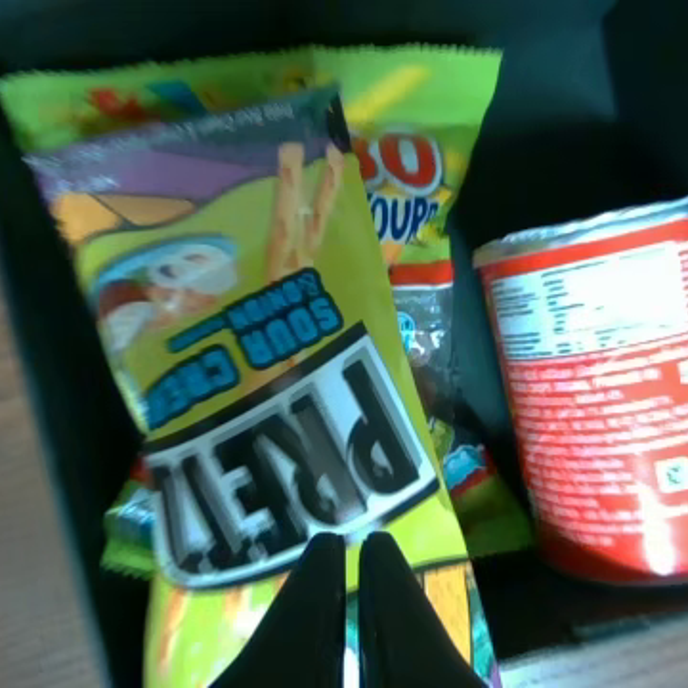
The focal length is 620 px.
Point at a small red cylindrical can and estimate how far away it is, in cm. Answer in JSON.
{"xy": [604, 285], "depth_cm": 16.2}
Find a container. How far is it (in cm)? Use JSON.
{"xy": [635, 117], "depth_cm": 21.0}
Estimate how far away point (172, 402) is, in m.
0.136
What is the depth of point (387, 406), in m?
0.134
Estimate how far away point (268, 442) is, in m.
0.132
